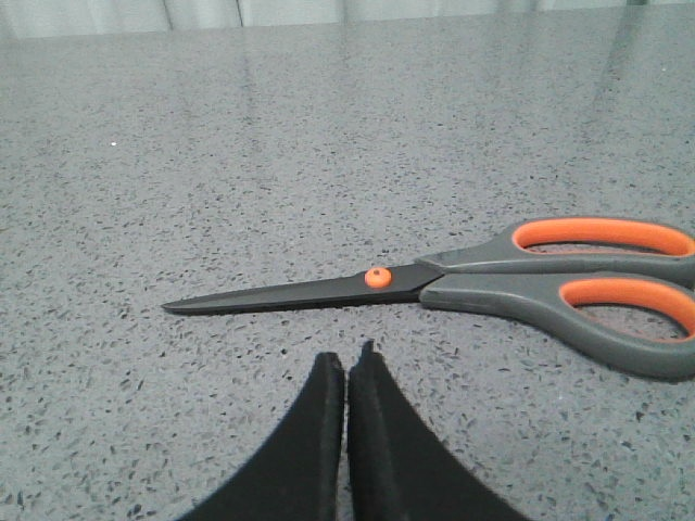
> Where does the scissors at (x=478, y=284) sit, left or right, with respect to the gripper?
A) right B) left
A
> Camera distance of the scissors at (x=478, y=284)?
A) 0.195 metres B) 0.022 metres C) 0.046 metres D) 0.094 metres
A
